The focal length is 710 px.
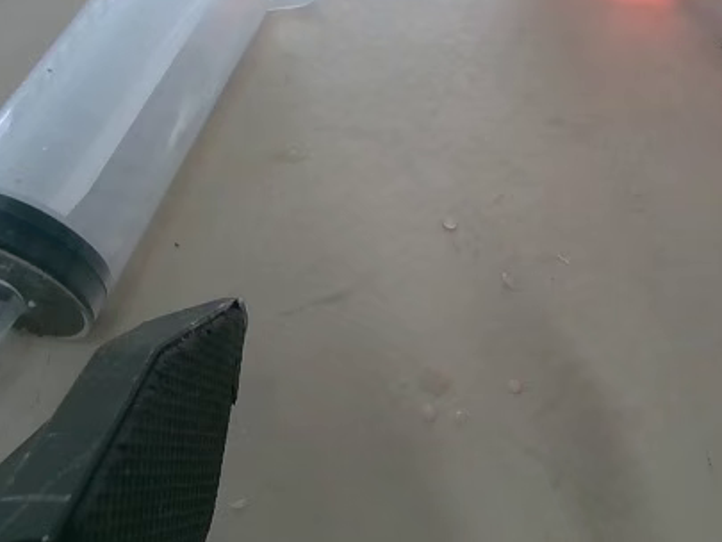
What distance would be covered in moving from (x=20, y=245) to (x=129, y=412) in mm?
70

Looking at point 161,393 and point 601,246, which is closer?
point 161,393

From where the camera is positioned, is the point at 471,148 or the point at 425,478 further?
the point at 471,148

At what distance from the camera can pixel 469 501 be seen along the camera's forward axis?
0.427ft

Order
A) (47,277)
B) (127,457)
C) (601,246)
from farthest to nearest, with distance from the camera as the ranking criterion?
1. (601,246)
2. (47,277)
3. (127,457)

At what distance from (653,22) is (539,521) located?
17.8 centimetres

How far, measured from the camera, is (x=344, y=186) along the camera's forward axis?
17.2cm

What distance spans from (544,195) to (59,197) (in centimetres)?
10.9

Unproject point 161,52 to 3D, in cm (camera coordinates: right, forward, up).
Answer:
(-4.2, 15.8, 4.7)

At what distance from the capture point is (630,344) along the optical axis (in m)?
0.152

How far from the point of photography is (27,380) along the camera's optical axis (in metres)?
0.136

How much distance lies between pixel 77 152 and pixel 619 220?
123mm

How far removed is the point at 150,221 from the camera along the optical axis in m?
0.160

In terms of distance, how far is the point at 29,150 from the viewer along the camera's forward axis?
0.441ft

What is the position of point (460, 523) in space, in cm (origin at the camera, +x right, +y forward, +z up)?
(1.8, 12.8, -4.6)

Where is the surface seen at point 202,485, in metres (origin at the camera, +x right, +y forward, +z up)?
(-0.018, 0.083, -0.025)

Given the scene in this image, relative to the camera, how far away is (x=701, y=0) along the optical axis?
242mm

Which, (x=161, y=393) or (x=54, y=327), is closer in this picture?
(x=161, y=393)

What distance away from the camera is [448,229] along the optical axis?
167mm

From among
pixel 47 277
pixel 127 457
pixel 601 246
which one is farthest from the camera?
pixel 601 246

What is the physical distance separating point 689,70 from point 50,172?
0.186m

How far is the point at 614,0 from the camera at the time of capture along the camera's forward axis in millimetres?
236

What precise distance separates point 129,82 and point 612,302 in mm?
114
